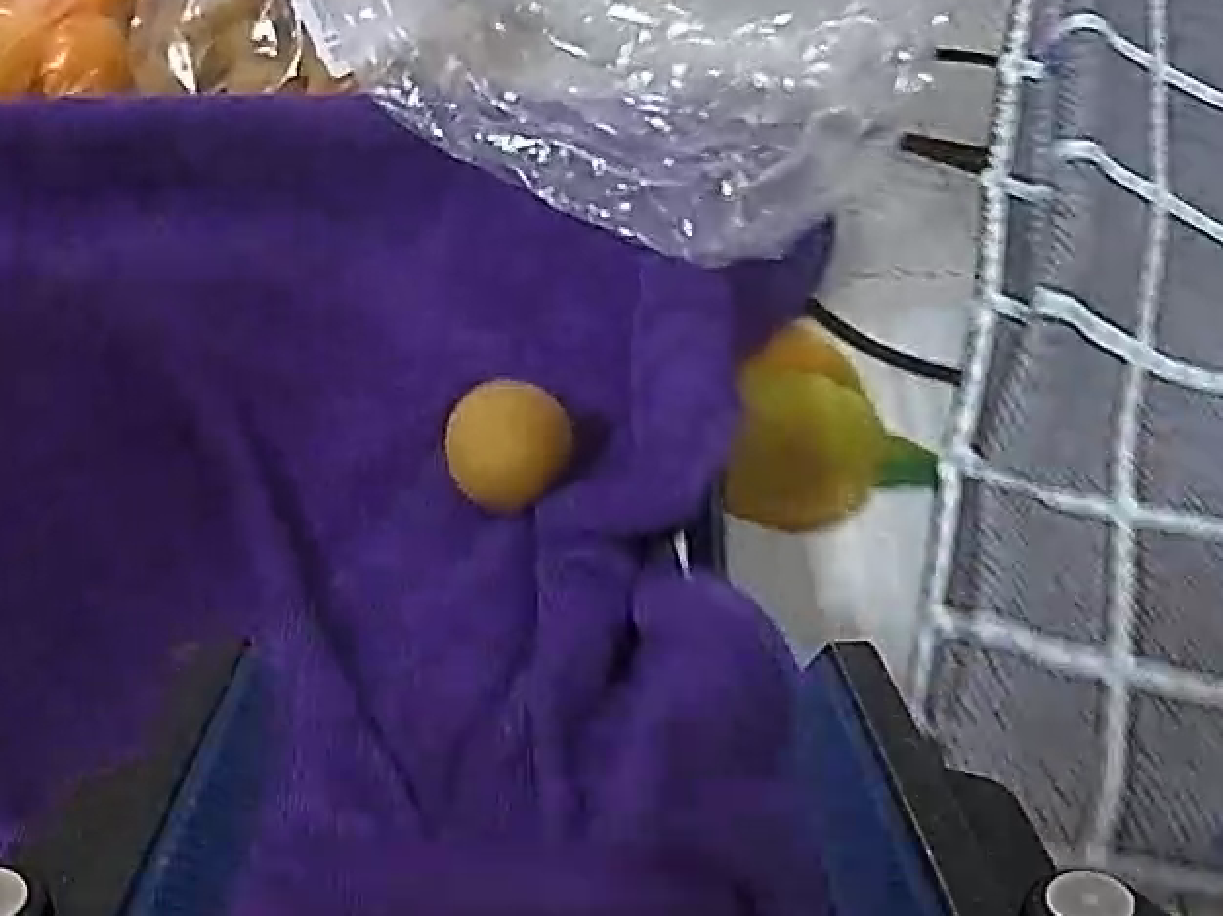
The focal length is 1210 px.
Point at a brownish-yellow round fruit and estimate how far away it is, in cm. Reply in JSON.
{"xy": [506, 434], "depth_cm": 24.8}
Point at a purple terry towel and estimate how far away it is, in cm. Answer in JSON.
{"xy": [116, 381], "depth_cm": 28.5}
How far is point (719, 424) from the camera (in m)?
0.24
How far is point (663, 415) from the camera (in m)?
0.24
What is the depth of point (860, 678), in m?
0.10
